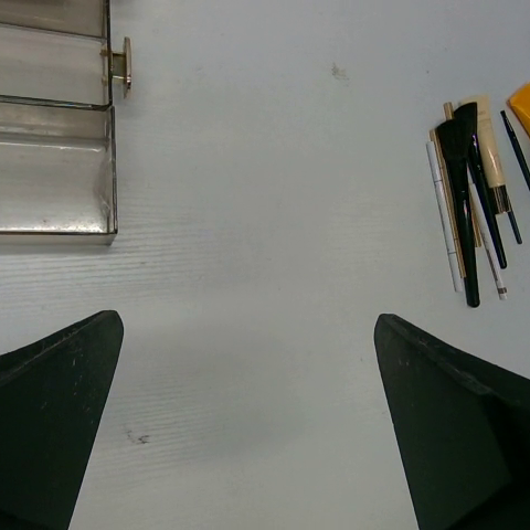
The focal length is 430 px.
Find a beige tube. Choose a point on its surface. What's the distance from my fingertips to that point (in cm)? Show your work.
Where the fingertips would meet: at (247, 320), depth: about 14.9 cm
Beige tube: at (485, 129), depth: about 44.0 cm
Ahead = object depth - fingertip depth = 44.0 - 14.9 = 29.1 cm
Right of the fingertips: about 23.3 cm
Down from the fingertips: about -16.3 cm
Total distance = sqrt(ahead^2 + right^2 + down^2) = sqrt(29.1^2 + 23.3^2 + (-16.3)^2) = 40.7 cm
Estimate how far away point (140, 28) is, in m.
0.33
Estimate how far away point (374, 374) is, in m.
0.39
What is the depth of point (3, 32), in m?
0.30
